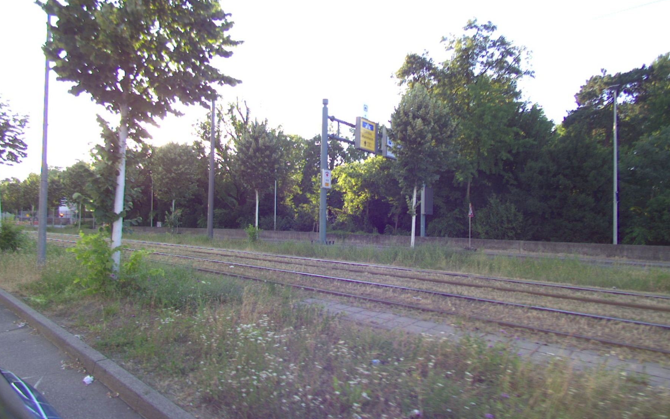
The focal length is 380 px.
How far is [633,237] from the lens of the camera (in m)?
20.2

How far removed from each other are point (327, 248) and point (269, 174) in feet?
19.4

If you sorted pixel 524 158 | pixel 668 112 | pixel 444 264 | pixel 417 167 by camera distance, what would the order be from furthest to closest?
pixel 668 112 → pixel 524 158 → pixel 417 167 → pixel 444 264

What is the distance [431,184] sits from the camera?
1507cm

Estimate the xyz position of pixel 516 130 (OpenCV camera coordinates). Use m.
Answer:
(12.03, -5.11, 25.06)

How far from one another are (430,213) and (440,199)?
5.45 feet

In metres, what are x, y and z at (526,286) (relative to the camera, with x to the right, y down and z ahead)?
(4.49, 1.77, 8.83)

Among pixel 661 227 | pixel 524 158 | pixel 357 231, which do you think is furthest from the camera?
pixel 357 231

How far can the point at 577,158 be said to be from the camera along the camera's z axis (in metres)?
22.5

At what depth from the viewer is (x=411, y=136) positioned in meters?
14.3

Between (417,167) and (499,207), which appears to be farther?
(499,207)

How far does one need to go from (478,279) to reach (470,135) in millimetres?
18910

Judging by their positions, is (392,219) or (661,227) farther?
(392,219)

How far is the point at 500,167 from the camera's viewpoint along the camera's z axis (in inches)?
1035

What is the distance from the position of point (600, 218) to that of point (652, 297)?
53.7ft

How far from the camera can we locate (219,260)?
12.9 meters

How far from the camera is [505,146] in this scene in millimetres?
26478

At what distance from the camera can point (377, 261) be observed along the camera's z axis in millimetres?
13401

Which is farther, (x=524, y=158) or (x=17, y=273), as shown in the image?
(x=524, y=158)

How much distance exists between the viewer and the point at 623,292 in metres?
7.99

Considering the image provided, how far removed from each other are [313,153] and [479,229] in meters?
54.9

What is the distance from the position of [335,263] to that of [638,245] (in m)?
18.5

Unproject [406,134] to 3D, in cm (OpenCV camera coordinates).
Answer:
(273, -277, 1431)
